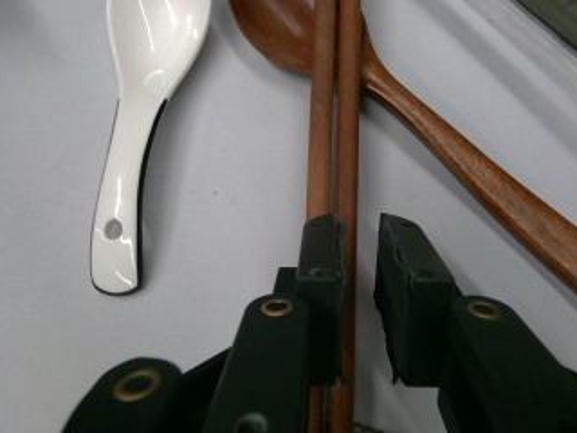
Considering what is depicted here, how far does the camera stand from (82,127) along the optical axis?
0.159 m

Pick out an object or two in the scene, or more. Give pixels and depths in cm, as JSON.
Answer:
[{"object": "wooden spoon", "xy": [514, 211], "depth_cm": 11.4}]

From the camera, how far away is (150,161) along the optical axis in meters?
0.148

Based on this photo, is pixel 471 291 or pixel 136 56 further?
pixel 136 56

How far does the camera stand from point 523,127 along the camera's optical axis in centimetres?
12.9

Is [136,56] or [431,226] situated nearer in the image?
[431,226]

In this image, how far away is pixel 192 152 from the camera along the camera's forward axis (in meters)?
0.147

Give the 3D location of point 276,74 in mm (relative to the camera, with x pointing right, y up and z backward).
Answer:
(-4, 55, -153)

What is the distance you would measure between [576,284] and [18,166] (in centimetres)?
19.6

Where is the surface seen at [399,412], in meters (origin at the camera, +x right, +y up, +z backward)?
(0.031, -0.054, -0.106)

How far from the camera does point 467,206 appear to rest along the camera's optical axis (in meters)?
0.122

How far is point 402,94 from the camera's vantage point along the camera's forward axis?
129 millimetres

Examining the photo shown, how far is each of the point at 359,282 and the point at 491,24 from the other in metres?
0.117

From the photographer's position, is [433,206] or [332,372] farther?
[433,206]

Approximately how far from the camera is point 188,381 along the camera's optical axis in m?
0.058

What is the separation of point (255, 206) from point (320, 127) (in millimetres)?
41

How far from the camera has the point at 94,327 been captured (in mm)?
129

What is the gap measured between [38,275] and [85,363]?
3.6 cm
